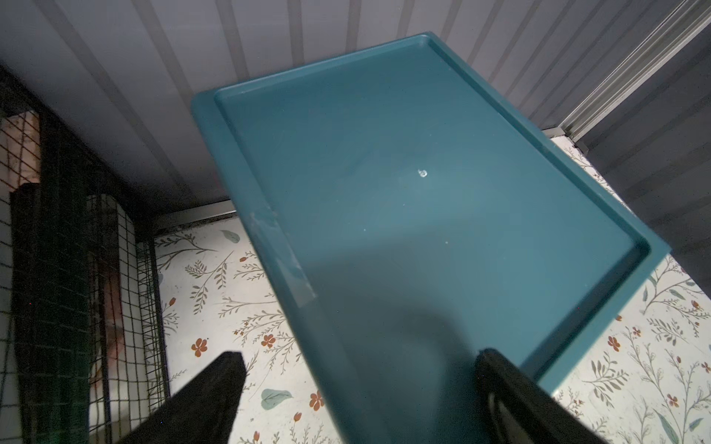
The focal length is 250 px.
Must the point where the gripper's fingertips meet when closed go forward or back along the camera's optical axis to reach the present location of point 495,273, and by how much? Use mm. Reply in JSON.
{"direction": "forward", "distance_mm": 19}

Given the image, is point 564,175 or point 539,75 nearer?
point 564,175

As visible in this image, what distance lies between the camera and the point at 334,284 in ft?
0.33

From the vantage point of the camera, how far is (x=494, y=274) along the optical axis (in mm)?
113

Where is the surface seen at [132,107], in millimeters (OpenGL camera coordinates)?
(-215, 104, -241)

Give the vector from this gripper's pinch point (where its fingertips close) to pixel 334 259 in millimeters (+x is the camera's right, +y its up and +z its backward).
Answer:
(-9, 35, -11)

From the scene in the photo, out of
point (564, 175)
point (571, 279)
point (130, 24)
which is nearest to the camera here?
point (571, 279)

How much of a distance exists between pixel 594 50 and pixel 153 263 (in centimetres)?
70.3

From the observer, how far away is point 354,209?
118 mm

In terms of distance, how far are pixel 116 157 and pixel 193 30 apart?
0.548 ft

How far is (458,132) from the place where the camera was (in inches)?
5.93

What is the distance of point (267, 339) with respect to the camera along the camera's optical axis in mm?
290

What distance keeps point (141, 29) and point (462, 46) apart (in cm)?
32.9

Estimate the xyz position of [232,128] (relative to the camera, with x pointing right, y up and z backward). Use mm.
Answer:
(-64, 45, -130)

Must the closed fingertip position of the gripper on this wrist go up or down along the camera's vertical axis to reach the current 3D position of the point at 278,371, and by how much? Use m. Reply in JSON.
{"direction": "down", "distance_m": 0.106}

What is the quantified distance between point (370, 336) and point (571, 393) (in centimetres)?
35.4

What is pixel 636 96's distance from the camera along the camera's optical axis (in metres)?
0.46

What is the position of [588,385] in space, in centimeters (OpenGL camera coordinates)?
(28.2, -18.5, -30.0)

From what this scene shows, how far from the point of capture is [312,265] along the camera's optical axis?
104mm

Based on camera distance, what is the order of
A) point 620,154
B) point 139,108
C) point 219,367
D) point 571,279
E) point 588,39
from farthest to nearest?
1. point 620,154
2. point 588,39
3. point 139,108
4. point 571,279
5. point 219,367

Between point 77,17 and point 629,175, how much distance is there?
0.81m

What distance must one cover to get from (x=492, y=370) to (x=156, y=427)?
0.314ft

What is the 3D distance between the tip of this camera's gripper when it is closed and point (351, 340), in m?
0.009

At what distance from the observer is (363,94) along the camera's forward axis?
0.15 m

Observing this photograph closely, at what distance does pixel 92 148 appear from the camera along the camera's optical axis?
0.852 ft

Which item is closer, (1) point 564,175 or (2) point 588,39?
(1) point 564,175

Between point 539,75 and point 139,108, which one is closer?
point 139,108
